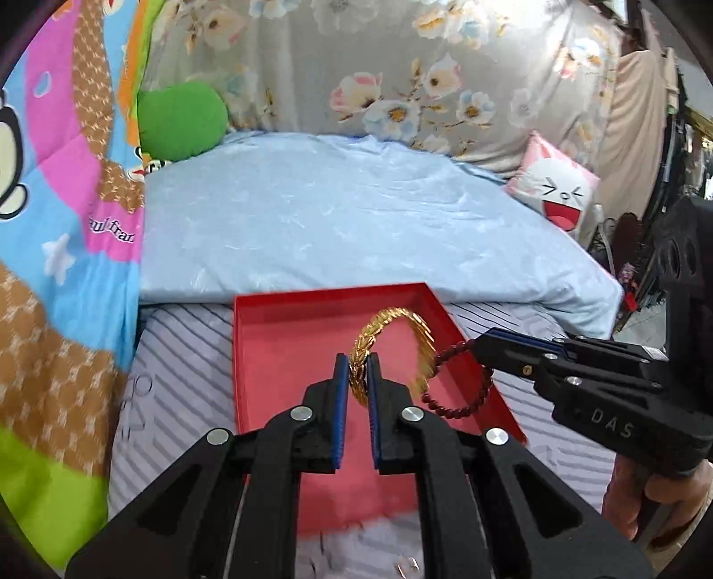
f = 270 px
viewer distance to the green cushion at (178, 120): 561 mm
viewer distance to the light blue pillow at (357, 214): 495 mm
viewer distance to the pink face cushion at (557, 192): 811 mm
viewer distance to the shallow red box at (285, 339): 304 mm
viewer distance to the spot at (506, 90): 756 mm
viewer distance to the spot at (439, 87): 779 mm
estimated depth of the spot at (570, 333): 482 mm
